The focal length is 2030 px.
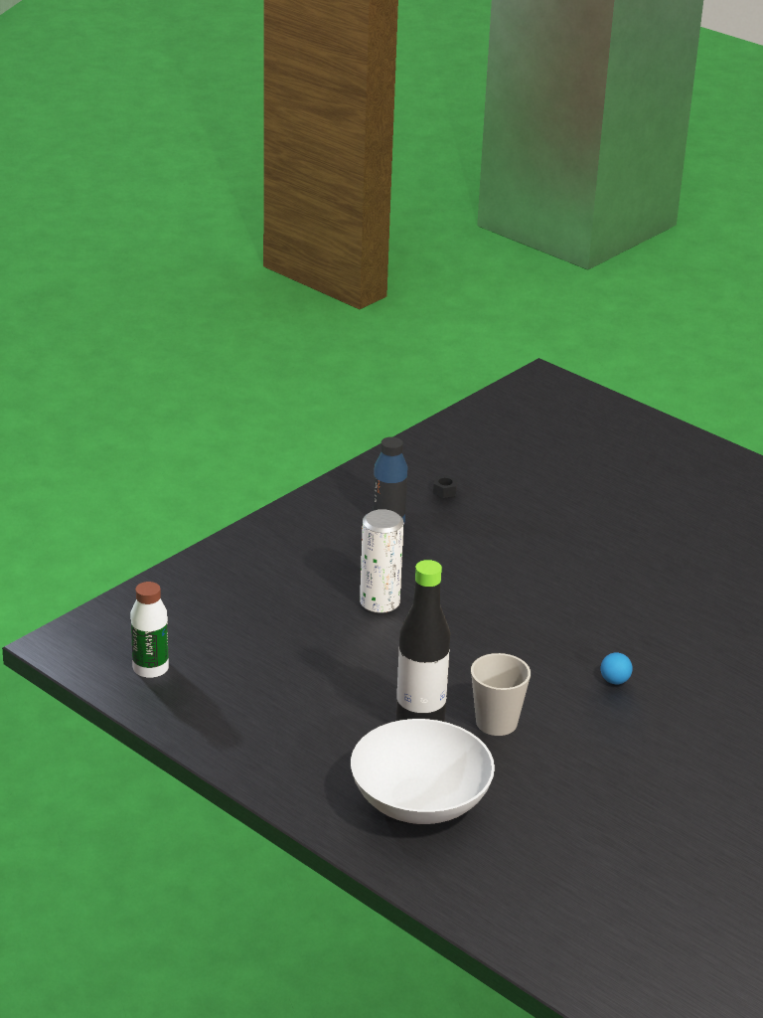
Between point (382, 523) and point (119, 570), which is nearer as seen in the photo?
point (382, 523)

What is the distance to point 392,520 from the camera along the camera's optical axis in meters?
2.619

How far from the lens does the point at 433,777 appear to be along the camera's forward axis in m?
2.392

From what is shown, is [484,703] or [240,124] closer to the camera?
[484,703]

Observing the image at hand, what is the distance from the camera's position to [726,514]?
2908 millimetres

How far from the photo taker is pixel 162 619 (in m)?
2.506

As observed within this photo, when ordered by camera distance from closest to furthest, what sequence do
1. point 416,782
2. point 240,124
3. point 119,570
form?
point 416,782, point 119,570, point 240,124

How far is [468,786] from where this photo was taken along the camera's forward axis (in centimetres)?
236.8

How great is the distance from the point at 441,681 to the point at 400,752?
97 mm

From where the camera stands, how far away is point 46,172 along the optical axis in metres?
6.076

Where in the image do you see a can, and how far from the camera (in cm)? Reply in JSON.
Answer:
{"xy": [381, 561], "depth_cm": 262.5}

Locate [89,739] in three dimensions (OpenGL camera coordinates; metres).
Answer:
(-0.554, -0.437, -3.856)

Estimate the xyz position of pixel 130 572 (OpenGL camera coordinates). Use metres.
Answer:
(-0.534, -0.134, -4.328)

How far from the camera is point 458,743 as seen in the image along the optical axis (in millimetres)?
2399

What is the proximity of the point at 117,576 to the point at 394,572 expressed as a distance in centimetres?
177.0

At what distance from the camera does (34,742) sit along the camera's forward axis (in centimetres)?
384.4

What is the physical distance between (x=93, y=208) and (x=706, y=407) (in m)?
1.948

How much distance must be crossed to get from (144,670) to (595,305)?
313.5cm
